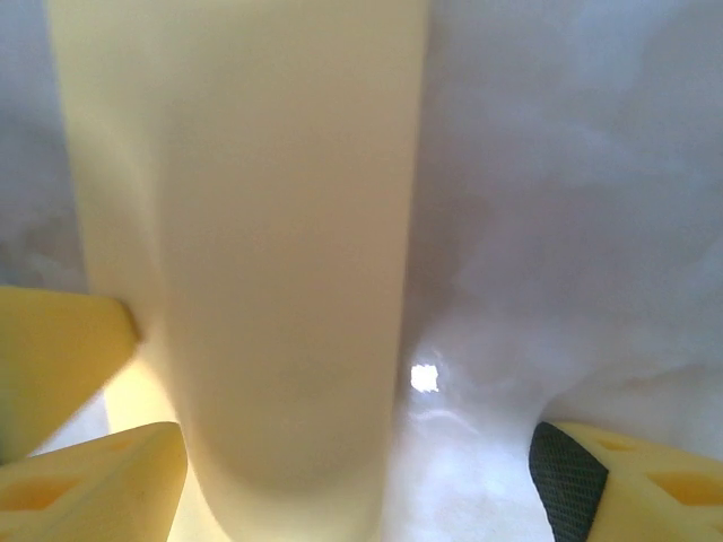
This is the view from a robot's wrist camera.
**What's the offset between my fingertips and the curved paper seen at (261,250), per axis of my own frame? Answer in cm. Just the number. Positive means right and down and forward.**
(-2.2, -3.6, +2.0)

